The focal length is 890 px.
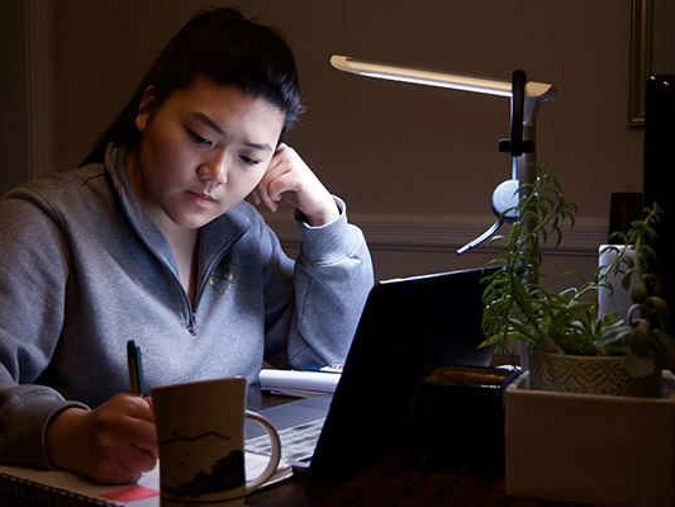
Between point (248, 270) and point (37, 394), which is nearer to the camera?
point (37, 394)

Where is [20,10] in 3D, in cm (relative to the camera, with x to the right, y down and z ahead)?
(-102, -78, 284)

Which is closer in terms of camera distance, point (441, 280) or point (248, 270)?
point (441, 280)

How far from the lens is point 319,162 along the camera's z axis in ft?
8.52

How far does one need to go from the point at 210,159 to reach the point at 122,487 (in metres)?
0.56

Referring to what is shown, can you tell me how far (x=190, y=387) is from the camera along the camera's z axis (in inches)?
23.9

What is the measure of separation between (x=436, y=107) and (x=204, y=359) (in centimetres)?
136

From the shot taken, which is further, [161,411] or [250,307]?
[250,307]

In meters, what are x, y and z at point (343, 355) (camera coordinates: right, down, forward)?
(0.01, 0.17, 1.47)

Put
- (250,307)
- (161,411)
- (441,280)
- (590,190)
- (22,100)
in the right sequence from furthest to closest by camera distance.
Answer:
1. (22,100)
2. (590,190)
3. (250,307)
4. (441,280)
5. (161,411)

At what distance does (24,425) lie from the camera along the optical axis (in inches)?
31.9

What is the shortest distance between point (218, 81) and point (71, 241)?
29 centimetres

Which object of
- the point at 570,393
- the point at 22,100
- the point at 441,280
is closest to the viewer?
the point at 570,393

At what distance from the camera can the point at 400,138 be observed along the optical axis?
249 centimetres

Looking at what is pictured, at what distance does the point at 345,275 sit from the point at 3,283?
59 cm

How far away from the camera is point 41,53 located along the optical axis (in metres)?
2.87

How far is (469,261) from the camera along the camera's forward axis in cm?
239

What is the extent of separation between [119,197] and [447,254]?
4.52 feet

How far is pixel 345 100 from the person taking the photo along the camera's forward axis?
2556mm

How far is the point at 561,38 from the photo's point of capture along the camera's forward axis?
7.51ft

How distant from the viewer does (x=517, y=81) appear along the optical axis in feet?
3.75

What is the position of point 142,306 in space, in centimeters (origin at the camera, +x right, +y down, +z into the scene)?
(-26, 7, 120)

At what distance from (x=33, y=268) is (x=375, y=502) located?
56 centimetres
